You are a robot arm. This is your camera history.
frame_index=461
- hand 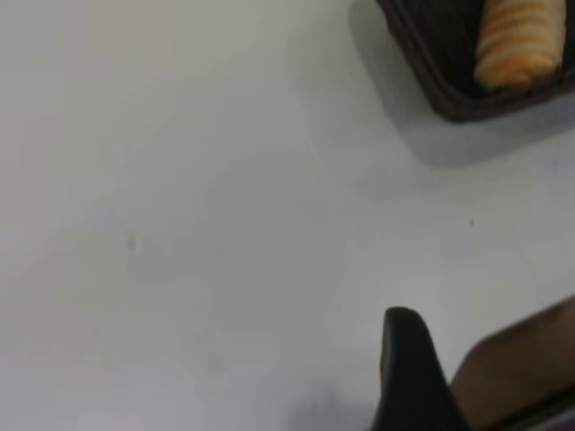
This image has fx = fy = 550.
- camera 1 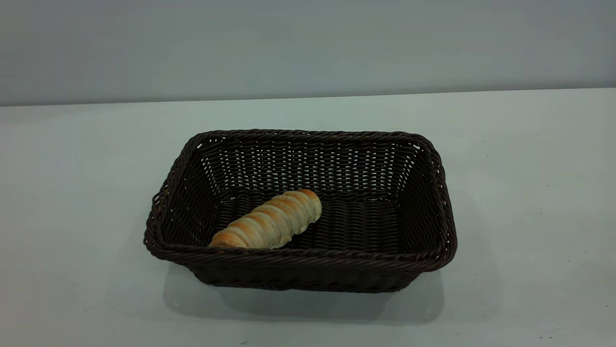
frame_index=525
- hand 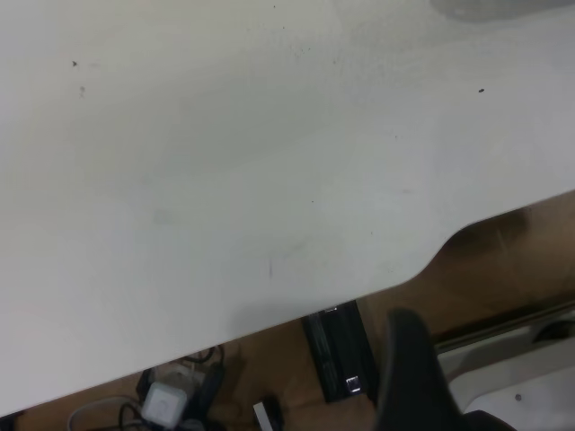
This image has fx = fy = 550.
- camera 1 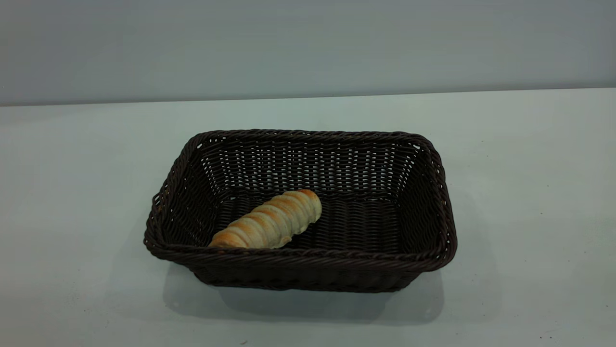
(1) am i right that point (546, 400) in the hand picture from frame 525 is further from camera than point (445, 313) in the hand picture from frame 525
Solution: No
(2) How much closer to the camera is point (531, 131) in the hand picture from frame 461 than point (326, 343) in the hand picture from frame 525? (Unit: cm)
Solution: 75.0 cm
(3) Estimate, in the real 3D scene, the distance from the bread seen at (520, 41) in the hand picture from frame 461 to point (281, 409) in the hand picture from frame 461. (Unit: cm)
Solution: 34.0 cm
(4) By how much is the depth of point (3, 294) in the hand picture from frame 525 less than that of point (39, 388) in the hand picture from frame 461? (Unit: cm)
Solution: 7.7 cm
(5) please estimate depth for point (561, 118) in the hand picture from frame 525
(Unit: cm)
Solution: 39.5 cm
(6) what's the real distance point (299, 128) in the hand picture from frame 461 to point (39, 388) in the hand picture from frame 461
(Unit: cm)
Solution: 32.3 cm
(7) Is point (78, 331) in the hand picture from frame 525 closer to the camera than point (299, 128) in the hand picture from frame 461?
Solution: Yes
